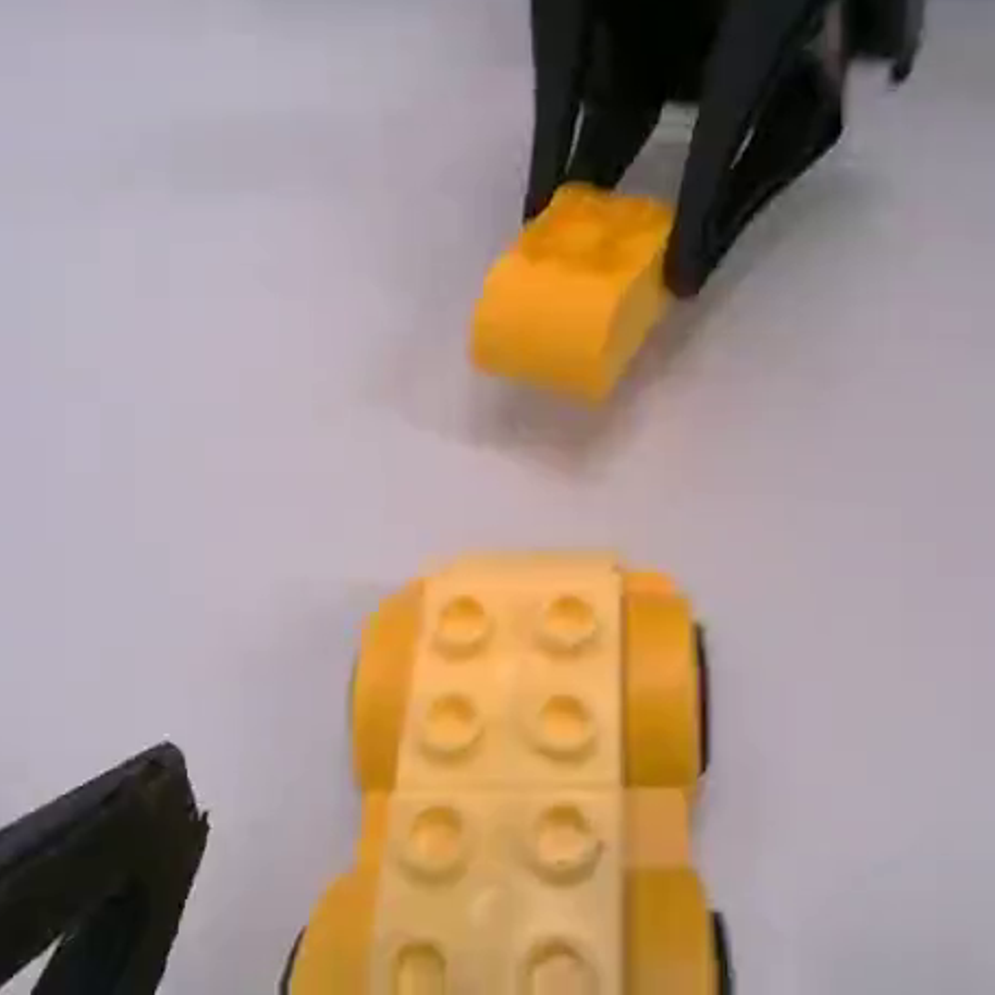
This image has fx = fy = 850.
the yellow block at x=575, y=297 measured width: 4cm
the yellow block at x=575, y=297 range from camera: 18cm
